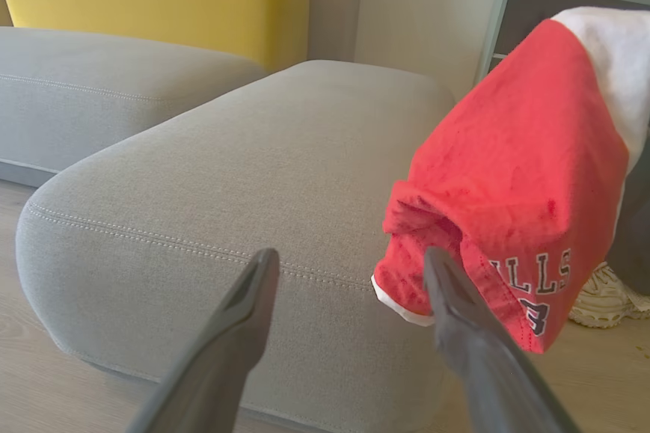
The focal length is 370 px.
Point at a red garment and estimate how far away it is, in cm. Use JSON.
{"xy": [509, 194], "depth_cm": 16.0}
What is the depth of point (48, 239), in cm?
41.1
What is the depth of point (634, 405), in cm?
67.2
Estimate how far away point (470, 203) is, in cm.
16.4
